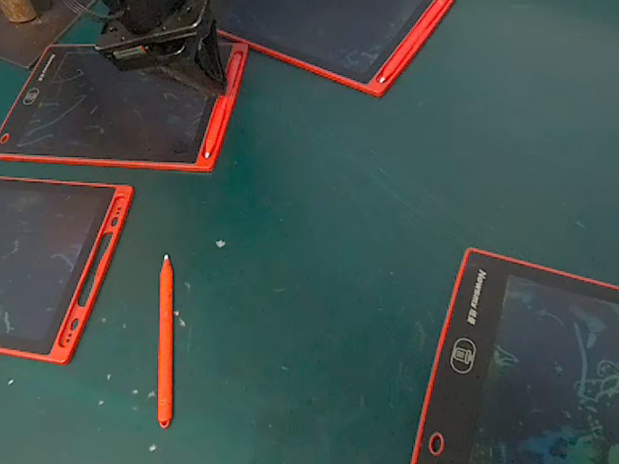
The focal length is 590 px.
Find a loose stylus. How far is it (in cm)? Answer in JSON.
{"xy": [165, 340], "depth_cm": 40.6}
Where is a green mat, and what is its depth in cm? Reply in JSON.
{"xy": [572, 163], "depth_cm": 42.5}
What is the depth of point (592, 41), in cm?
48.9
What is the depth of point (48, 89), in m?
0.591
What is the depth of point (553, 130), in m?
0.446
